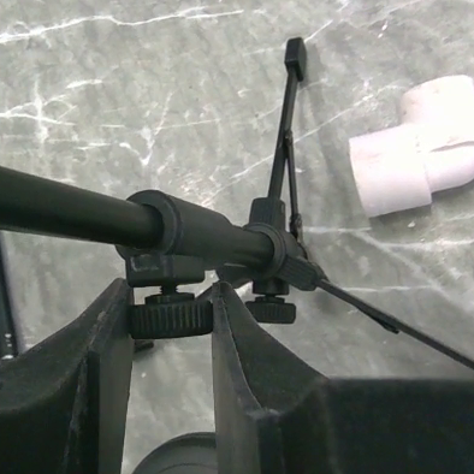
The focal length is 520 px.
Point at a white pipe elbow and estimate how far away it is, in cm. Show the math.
Position in the image: (420, 147)
Endpoints: (404, 94), (432, 193)
Apparent size = √((432 − 404)² + (193 − 94)²) = 103 px
Physical size ≈ 4.5 cm
Distance = focal length × physical size / apparent size = 520 × 4.5 / 103 = 22.7 cm
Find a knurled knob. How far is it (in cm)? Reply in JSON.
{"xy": [171, 319], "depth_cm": 12.5}
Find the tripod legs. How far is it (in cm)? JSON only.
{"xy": [285, 123], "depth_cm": 26.7}
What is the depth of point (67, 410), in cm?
6.9
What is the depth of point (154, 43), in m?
0.321
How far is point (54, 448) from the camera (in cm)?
6.3
